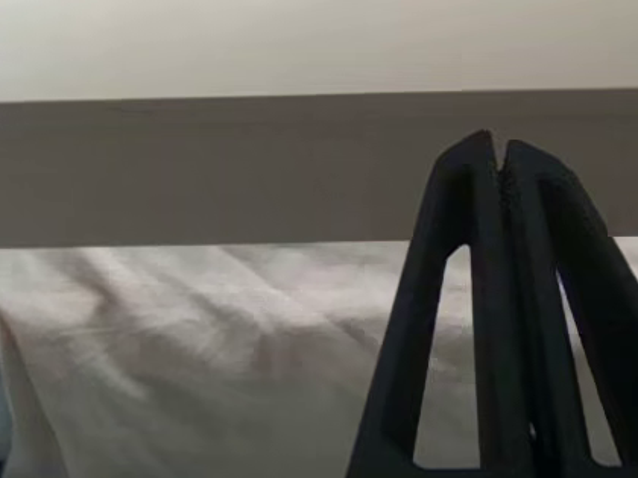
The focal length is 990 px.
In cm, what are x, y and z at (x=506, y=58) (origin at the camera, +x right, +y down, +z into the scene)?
(8.9, -8.5, 46.1)

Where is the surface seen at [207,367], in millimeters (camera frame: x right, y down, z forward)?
(-86, 102, 804)

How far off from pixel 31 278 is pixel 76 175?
35.9 cm

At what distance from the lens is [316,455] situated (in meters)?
0.817

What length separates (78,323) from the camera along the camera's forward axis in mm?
810

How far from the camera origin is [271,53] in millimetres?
481

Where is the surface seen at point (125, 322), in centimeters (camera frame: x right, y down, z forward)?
(-15.1, 6.6, 80.7)

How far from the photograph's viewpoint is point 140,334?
806 mm

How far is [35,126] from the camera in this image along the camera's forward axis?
1.577 feet

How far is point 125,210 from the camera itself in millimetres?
516

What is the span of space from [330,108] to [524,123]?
90 millimetres

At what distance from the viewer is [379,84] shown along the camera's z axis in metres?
0.456

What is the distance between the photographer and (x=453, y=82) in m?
0.450

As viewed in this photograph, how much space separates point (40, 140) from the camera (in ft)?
1.596
